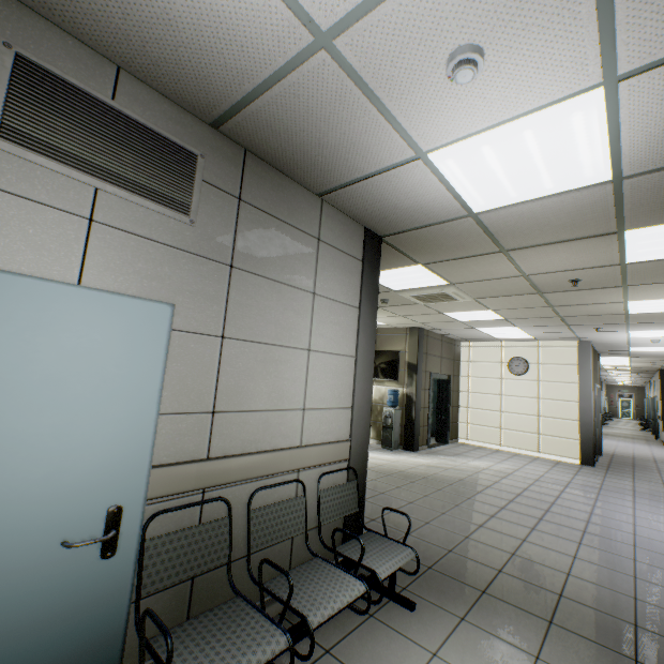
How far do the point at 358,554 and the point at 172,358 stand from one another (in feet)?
6.40

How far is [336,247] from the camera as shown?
3.18m

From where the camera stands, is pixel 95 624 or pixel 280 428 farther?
pixel 280 428

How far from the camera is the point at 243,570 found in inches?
92.7

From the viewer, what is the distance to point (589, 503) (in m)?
5.76

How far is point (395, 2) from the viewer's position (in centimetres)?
140

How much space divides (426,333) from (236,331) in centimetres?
806

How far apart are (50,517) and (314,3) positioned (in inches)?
95.0

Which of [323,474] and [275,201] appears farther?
[323,474]

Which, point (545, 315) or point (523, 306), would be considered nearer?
point (523, 306)

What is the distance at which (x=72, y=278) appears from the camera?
1.66 meters

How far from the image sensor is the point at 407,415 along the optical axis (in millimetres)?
9119

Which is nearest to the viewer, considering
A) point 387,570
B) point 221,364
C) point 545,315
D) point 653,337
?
point 221,364

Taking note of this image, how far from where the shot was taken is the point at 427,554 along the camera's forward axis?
3.61 m

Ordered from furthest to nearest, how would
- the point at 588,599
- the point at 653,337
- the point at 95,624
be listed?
1. the point at 653,337
2. the point at 588,599
3. the point at 95,624

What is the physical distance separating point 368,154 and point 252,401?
1.91 meters

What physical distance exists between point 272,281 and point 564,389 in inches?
394

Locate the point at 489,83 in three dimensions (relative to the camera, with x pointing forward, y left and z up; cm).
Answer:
(173, -80, 127)

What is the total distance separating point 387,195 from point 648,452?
15.3 metres

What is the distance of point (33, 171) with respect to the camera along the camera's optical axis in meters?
1.56

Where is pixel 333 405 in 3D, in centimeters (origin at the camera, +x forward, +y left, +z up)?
(310, -1, -66)

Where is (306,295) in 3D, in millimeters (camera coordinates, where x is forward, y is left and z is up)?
(2873, 212, 312)

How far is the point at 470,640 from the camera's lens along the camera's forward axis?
7.95 ft
